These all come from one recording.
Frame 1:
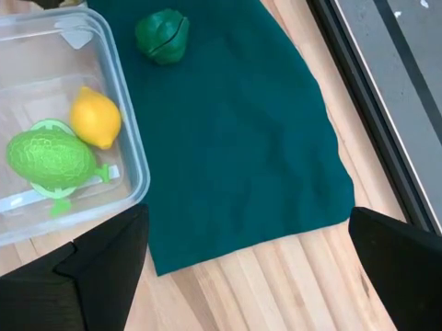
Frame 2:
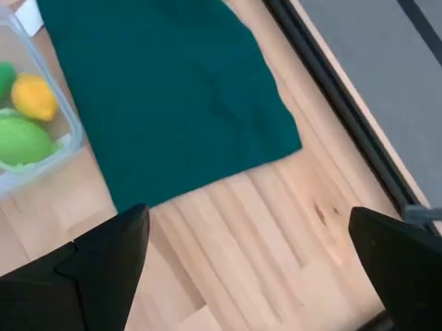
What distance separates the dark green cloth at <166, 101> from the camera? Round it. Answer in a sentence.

The distance between the lens and the dark green cloth at <166, 101> is 35 cm.

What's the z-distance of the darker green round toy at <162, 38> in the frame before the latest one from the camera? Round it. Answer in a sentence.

The distance between the lens and the darker green round toy at <162, 38> in the frame before the latest one is 28 cm.

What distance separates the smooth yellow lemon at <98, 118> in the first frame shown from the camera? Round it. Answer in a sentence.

The smooth yellow lemon at <98, 118> in the first frame shown is at a depth of 26 cm.

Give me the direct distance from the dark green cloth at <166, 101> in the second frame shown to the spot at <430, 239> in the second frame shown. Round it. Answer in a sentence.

The distance of the dark green cloth at <166, 101> in the second frame shown from the spot at <430, 239> in the second frame shown is about 31 cm.

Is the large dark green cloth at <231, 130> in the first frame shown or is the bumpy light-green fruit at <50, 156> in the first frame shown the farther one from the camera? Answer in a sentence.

Of the pair the large dark green cloth at <231, 130> in the first frame shown and the bumpy light-green fruit at <50, 156> in the first frame shown, the one farther out is the large dark green cloth.

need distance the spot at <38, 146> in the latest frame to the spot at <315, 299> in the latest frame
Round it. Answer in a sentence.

The vector from the spot at <38, 146> in the latest frame to the spot at <315, 299> in the latest frame has a length of 35 cm.

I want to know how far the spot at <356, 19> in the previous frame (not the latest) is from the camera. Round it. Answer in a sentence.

The image puts the spot at <356, 19> in the previous frame (not the latest) at a depth of 139 cm.

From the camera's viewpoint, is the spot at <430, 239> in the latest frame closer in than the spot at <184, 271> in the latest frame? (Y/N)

Y

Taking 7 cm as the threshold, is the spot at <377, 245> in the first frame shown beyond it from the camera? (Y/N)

Y

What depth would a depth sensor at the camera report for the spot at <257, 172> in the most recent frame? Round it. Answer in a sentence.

The depth of the spot at <257, 172> in the most recent frame is 35 cm.

